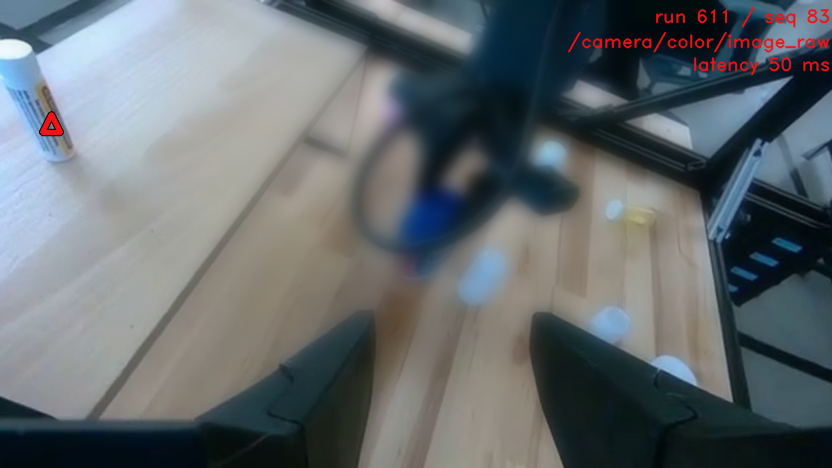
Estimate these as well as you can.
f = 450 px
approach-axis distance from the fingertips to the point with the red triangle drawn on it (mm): 177
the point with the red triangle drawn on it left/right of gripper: left
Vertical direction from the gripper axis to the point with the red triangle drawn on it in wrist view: up
